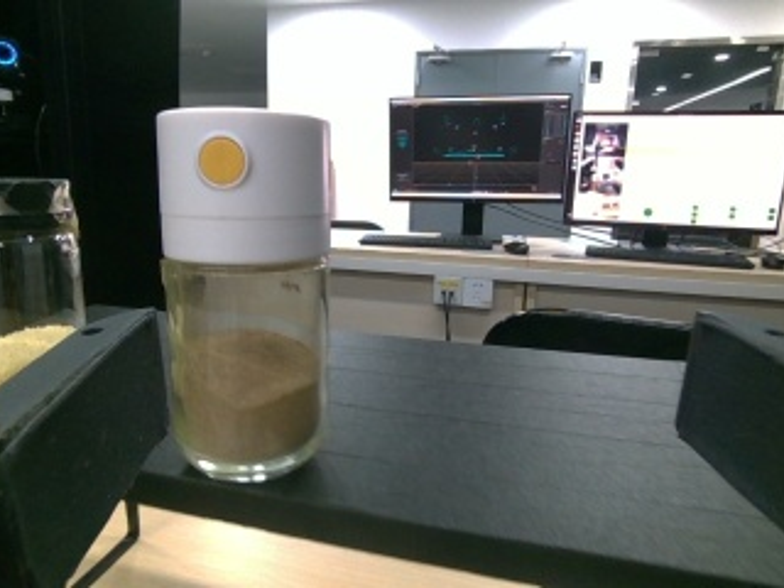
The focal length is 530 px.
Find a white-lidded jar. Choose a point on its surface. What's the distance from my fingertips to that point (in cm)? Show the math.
Where the fingertips would meet: at (413, 323), depth ≈ 11.2 cm
White-lidded jar: at (243, 155), depth ≈ 16.0 cm
Forward = object depth - fingertip depth = 16.0 - 11.2 = 4.8 cm
Right of the fingertips ≈ -4.7 cm
Down from the fingertips ≈ -4.8 cm
Straight-line distance = √(forward² + right² + down²) = √(4.8² + (-4.7)² + (-4.8)²) = 8.3 cm
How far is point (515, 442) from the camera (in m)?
0.226
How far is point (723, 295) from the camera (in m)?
1.374
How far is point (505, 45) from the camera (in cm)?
416.4
